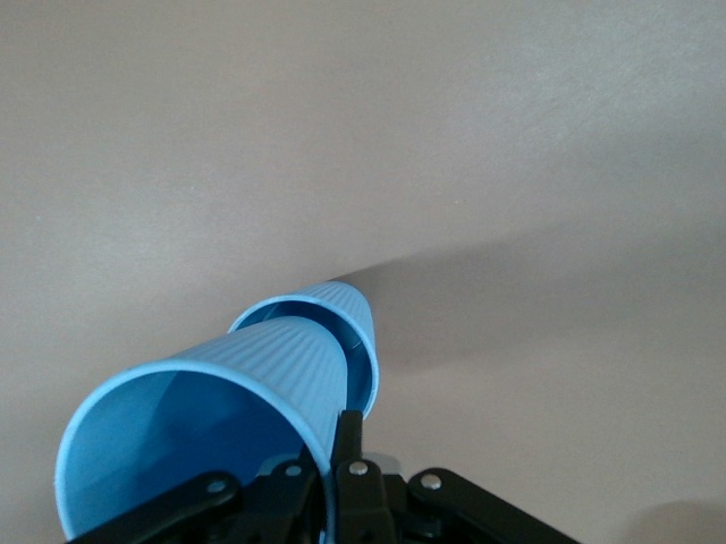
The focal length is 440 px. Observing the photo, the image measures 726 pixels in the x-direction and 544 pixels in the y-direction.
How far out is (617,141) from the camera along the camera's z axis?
28.6 centimetres

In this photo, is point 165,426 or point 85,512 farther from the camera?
point 165,426

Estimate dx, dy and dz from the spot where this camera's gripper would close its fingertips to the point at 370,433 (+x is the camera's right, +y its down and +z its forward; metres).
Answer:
(0.014, 0.068, 0.186)

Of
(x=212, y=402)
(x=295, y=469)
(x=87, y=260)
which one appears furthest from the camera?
(x=87, y=260)

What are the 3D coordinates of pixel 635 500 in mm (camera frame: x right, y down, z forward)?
(206, 173, 331)

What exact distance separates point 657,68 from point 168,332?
39.6 centimetres

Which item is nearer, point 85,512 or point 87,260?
point 85,512

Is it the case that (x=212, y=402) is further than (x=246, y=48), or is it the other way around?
(x=246, y=48)

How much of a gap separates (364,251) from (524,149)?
5.12 inches

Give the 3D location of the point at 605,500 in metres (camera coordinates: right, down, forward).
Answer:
(0.184, 0.175, 0.335)

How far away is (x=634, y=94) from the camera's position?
10.98 inches

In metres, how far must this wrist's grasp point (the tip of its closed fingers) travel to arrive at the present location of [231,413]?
0.06

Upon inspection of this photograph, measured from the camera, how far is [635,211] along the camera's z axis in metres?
0.29

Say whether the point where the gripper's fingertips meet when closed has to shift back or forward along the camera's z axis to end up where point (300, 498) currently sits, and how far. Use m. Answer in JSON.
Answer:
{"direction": "back", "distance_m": 0.059}

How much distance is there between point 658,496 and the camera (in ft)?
1.08

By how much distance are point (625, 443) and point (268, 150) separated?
13.43 inches

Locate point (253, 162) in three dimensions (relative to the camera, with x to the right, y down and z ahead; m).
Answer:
(-0.082, -0.081, 0.320)

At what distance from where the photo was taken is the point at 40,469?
402mm

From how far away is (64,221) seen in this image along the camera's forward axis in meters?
0.35

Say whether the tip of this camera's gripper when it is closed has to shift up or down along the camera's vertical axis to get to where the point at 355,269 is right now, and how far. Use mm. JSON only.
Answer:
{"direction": "up", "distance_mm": 63}

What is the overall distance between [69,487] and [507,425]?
0.29 m

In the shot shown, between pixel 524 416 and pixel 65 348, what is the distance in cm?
38.2

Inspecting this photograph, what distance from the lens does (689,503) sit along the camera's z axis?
32.6 centimetres

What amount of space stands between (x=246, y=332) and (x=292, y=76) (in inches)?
8.22

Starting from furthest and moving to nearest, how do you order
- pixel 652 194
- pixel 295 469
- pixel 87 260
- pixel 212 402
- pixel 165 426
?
pixel 87 260 > pixel 652 194 > pixel 212 402 > pixel 165 426 > pixel 295 469

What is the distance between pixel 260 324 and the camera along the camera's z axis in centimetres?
19.1

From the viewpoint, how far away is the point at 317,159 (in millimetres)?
314
